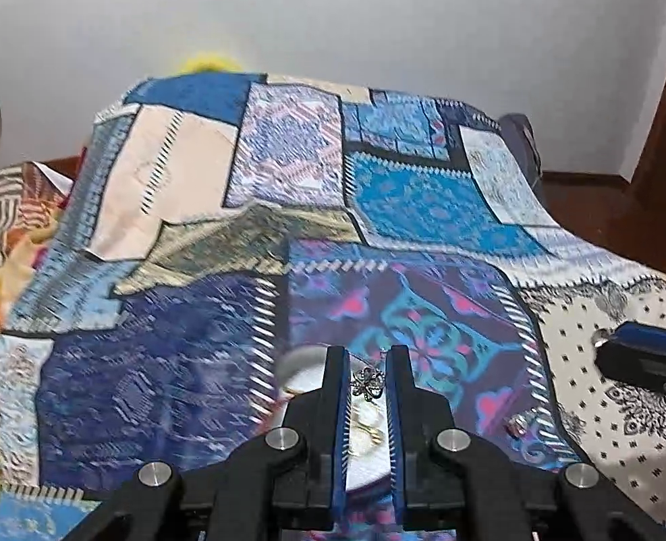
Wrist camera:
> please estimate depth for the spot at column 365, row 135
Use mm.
Approximately 675 millimetres.
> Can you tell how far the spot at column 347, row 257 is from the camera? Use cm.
Approximately 36.0 centimetres.
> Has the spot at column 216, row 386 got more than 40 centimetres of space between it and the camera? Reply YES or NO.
NO.
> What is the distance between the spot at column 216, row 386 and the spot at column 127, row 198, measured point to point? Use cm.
Approximately 33.7 centimetres.
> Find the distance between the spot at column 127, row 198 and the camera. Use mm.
Approximately 483 millimetres.
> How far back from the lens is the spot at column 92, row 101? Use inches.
Approximately 48.2 inches.
